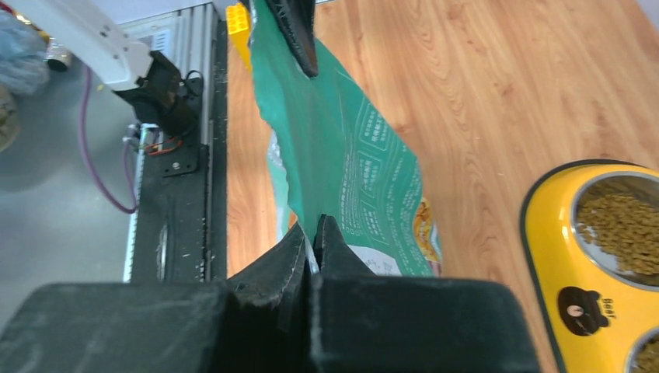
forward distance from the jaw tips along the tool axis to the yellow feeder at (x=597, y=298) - 5.2 cm
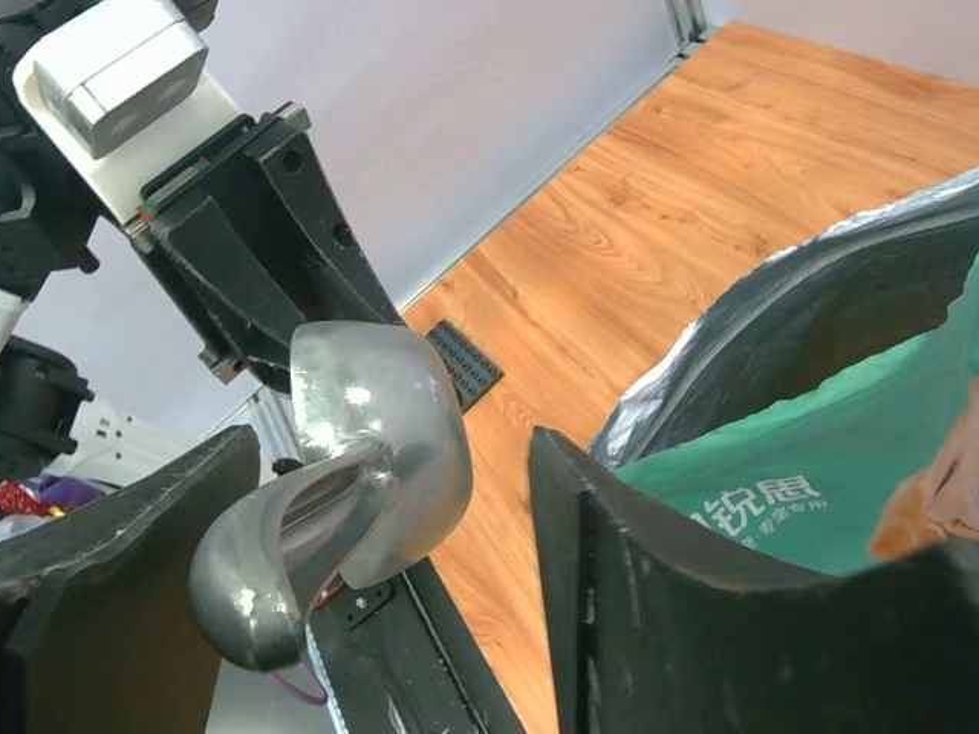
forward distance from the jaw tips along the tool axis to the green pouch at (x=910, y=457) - 4.4 cm
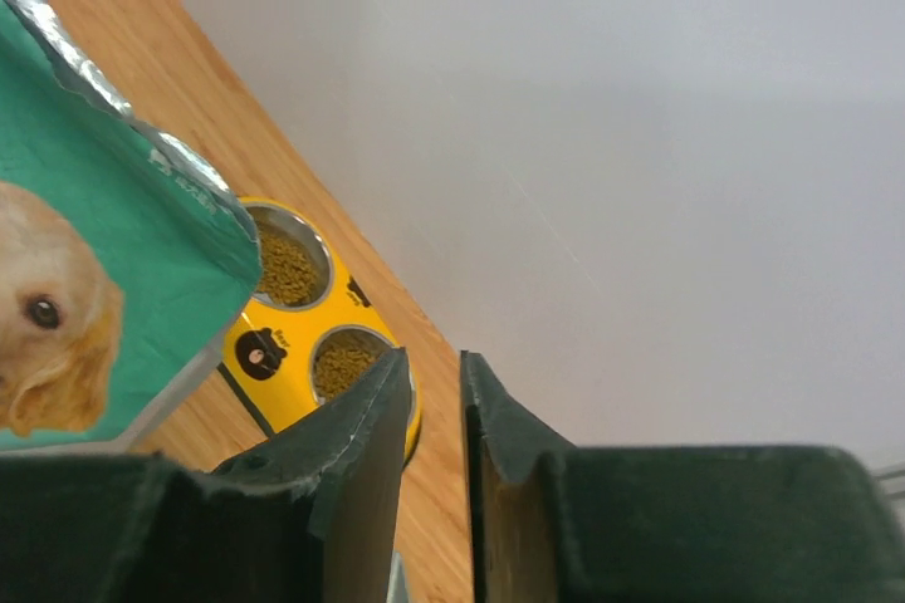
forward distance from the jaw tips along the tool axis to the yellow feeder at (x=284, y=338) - 23.6 cm
